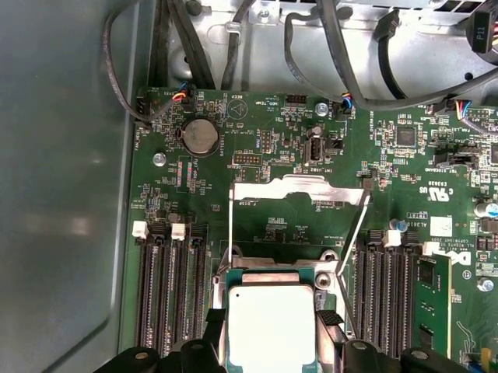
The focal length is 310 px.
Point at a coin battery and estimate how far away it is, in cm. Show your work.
Location: (199, 137)
Endpoints: (191, 120), (209, 155)
Apparent span = √((209 − 191)² + (155 − 120)²) = 39 px
Real span ≈ 2.3 cm
Depth = focal length × real span ÷ apparent span = 310 × 2.3 ÷ 39 = 18.3 cm
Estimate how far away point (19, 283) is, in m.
0.10
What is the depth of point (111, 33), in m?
0.15
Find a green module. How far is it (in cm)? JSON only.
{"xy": [434, 303], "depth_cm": 15.5}
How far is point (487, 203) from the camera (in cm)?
17.5
